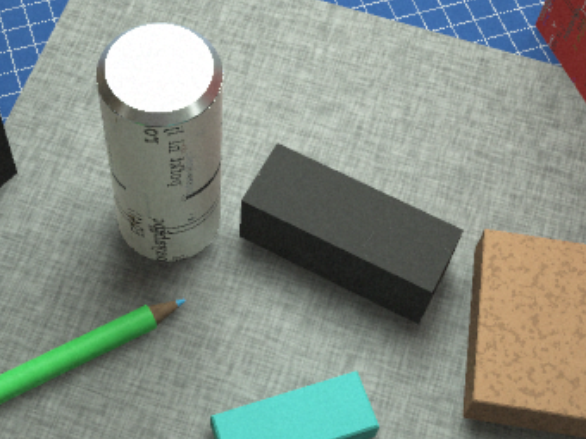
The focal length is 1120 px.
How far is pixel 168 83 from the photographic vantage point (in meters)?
0.458

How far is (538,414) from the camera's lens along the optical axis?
1.703 feet

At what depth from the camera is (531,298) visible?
1.782ft

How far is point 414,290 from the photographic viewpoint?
533 millimetres

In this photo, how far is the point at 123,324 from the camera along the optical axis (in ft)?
1.759

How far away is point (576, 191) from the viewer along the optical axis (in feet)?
1.980

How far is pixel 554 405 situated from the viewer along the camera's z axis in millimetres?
518

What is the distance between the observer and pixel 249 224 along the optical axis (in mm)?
561

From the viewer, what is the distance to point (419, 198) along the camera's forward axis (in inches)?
23.43
